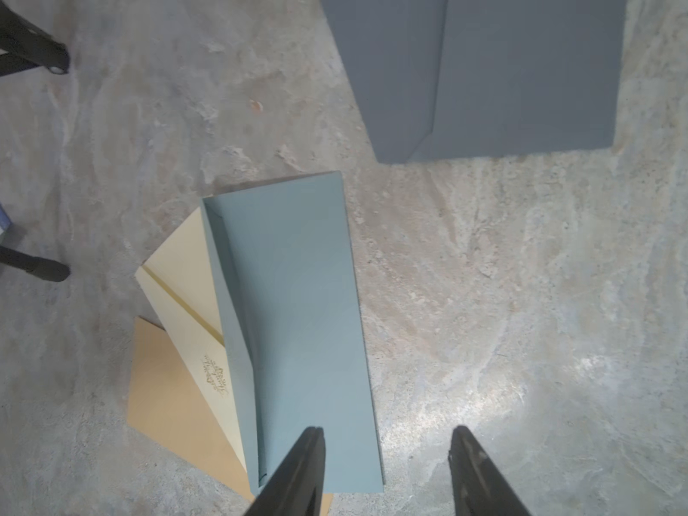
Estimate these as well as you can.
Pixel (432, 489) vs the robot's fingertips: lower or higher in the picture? lower
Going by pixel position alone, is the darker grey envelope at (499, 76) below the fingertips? no
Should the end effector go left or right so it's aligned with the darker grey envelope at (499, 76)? right
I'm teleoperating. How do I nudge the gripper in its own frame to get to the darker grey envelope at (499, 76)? 0.063 metres to the right, 0.108 metres up, 0.130 metres forward
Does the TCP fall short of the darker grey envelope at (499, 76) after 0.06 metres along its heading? yes
